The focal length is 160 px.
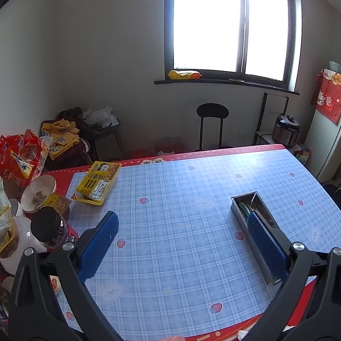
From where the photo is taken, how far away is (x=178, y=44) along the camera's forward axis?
101.2 centimetres

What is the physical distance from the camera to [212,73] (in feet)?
3.926

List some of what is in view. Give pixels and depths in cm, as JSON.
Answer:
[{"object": "tray", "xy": [236, 207], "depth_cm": 42.6}]

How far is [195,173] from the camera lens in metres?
0.591

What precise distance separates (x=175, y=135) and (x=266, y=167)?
939 mm

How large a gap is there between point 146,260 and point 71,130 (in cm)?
86.7

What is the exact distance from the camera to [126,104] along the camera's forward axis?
1170 millimetres

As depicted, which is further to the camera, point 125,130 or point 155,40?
point 125,130

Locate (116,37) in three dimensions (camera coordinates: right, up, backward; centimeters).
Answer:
(-41.5, 95.1, -82.8)

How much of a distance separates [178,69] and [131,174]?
104.2 centimetres

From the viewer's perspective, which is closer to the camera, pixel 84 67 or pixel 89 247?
pixel 89 247

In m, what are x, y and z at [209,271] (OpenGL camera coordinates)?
(0.089, -0.243, -0.325)

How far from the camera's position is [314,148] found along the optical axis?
53.15 inches

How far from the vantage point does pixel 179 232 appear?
416 mm

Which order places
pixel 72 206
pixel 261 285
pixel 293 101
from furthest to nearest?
1. pixel 293 101
2. pixel 72 206
3. pixel 261 285

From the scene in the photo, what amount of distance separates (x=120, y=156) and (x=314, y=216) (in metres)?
1.382

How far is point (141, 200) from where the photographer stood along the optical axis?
0.507 m

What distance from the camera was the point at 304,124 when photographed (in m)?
1.501
